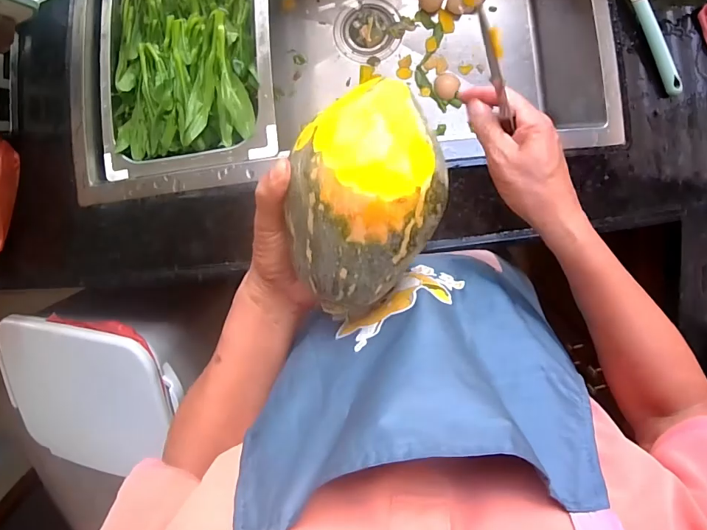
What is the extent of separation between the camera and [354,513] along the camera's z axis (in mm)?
200

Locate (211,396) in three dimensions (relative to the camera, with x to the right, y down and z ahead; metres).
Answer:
(-0.128, 0.118, 0.378)

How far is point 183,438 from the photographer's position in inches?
14.65

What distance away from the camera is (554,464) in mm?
216

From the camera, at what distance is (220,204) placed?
0.549 metres

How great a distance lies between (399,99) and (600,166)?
34.4 cm

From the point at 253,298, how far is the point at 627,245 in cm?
63.5

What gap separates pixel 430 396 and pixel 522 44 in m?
0.676

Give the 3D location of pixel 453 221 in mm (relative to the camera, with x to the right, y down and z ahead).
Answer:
(117, -51, 520)

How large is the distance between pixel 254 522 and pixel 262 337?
0.625 feet

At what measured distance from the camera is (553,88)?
2.258 feet

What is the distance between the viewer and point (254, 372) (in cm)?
38.6

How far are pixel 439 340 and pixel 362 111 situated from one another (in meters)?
0.156

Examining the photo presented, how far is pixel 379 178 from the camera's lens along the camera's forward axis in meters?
0.278

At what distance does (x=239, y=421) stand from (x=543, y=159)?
339 millimetres

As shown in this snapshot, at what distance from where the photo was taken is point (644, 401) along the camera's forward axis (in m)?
0.327

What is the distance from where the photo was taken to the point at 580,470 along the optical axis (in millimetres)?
210

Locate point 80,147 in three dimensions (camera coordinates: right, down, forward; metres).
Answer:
(-0.390, -0.144, 0.537)
